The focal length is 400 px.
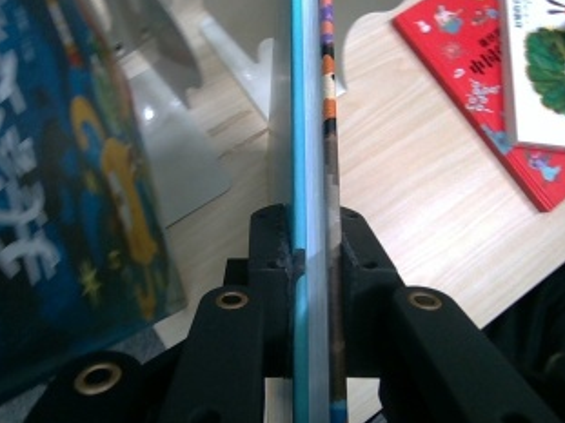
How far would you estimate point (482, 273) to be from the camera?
1.235 feet

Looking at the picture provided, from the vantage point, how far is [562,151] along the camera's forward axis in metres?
0.40

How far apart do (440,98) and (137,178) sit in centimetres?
30.5

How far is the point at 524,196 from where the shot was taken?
397 millimetres

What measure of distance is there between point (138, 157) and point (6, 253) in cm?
21.9

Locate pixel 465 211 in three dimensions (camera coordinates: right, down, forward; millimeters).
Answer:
(176, 0, 385)

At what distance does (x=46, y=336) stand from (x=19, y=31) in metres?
0.11

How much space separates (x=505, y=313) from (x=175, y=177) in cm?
39.0

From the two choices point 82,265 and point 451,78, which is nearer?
point 82,265

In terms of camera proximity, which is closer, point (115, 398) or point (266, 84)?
point (115, 398)

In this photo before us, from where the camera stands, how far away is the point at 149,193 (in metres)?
0.31

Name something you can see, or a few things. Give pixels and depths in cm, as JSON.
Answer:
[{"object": "orange-and-black strip", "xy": [327, 129], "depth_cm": 9.0}]

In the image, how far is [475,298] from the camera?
0.37 meters

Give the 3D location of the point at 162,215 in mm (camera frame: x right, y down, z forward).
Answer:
(-105, 3, 340)

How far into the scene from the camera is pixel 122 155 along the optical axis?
9.87 inches

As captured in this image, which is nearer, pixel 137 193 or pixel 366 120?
pixel 137 193

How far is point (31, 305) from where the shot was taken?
0.331ft

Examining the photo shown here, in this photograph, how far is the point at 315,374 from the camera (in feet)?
0.25
